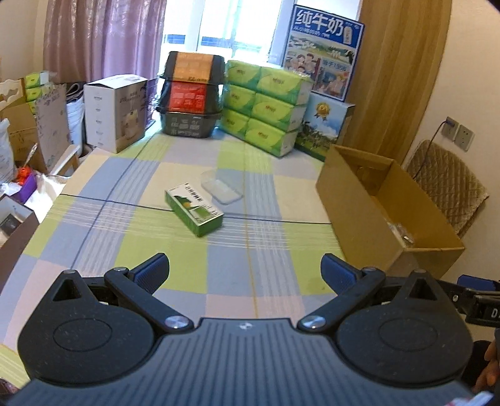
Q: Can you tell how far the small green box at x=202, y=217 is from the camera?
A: about 39.2 centimetres
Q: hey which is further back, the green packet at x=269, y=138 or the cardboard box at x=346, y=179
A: the green packet
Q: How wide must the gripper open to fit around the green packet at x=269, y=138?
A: about 7.7 centimetres
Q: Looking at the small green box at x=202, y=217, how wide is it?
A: about 5.6 centimetres
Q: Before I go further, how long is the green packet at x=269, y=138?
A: about 15.1 centimetres
